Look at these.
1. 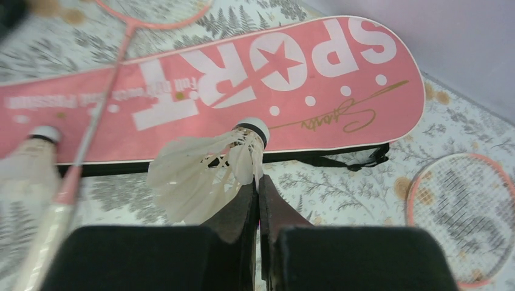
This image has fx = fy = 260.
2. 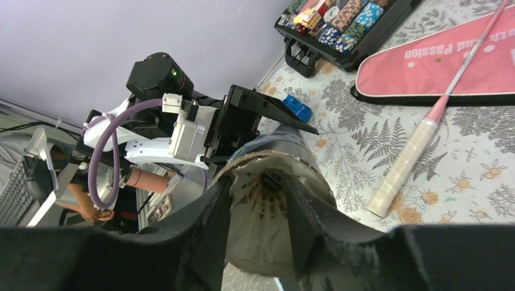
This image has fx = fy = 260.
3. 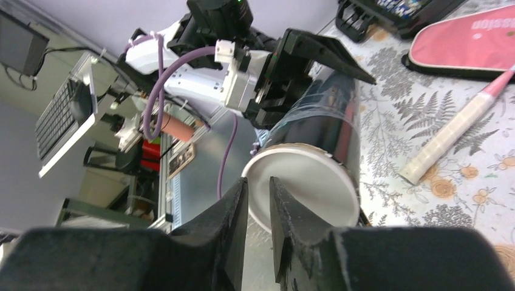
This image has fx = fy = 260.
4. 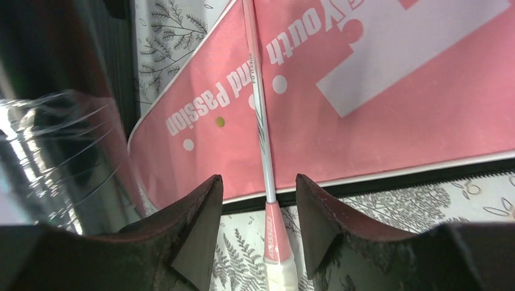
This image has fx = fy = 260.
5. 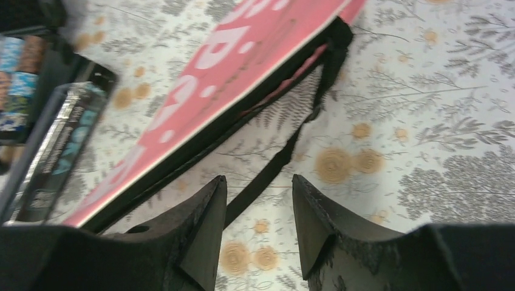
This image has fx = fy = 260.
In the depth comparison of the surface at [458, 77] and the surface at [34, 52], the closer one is the surface at [458, 77].
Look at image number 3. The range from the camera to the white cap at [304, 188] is 0.142 m.
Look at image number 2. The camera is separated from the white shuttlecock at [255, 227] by 0.149 m.
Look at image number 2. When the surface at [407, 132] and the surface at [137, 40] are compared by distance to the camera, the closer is the surface at [407, 132].
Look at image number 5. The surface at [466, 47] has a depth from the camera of 0.308 m.
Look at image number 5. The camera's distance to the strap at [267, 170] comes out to 0.348 m.
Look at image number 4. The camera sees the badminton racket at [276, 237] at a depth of 0.196 m.
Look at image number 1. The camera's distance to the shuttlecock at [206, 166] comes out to 0.146 m.
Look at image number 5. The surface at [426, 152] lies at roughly 0.297 m from the camera.
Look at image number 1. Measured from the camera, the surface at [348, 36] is 0.451 m away.
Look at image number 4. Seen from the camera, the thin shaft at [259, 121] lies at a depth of 0.183 m.
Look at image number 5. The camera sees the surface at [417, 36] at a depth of 0.327 m.
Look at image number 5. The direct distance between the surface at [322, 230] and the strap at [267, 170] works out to 0.273 m.
